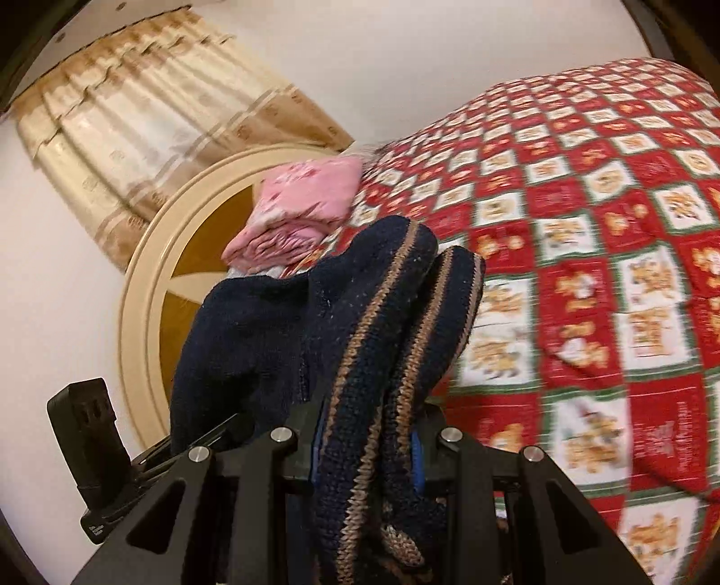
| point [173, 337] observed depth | 85.5 cm |
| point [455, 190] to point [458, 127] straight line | 50.4 cm |
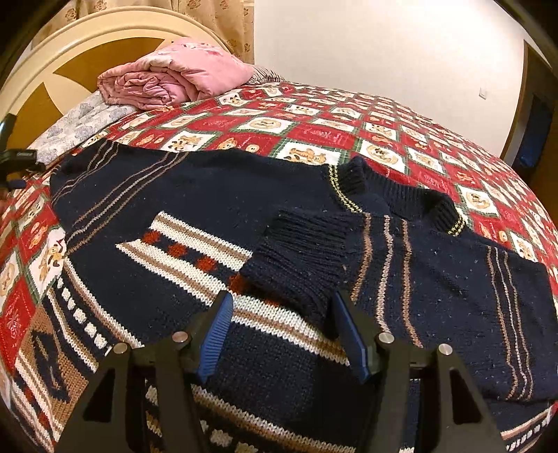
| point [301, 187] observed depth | 18.9 cm |
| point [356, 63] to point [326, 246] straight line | 181.4 cm |
